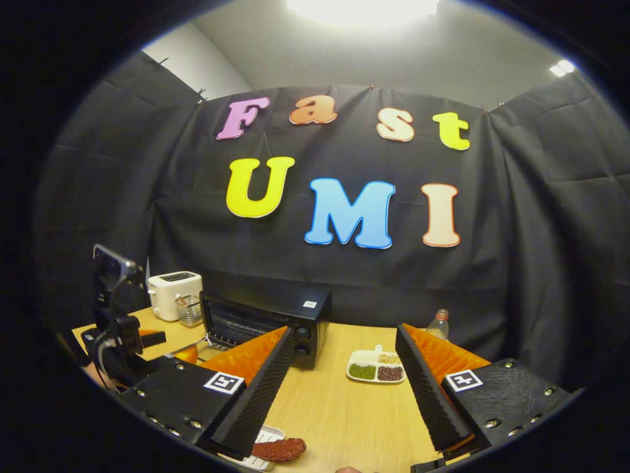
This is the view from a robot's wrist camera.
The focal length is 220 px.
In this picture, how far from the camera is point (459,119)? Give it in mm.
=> 703 millimetres
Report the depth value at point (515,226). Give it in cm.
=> 56.3 centimetres
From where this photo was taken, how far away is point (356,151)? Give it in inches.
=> 30.5 inches
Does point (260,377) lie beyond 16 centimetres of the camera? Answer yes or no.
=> No
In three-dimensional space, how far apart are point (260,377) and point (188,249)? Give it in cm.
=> 101.5 centimetres
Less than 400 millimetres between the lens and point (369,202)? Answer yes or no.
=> No
